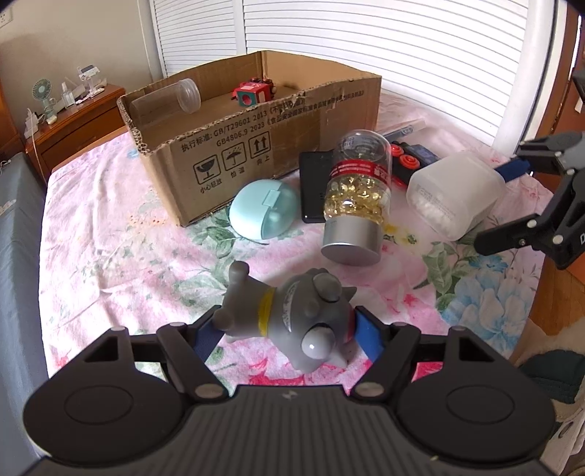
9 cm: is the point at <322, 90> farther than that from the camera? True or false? true
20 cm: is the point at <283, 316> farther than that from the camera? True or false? false
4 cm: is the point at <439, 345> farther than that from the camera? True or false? true
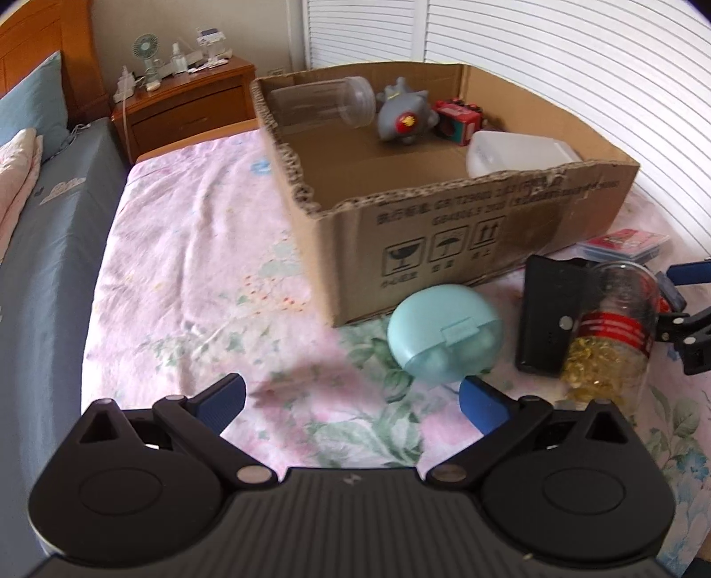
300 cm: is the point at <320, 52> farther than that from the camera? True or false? false
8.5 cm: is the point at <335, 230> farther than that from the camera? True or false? true
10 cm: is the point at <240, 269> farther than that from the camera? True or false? true
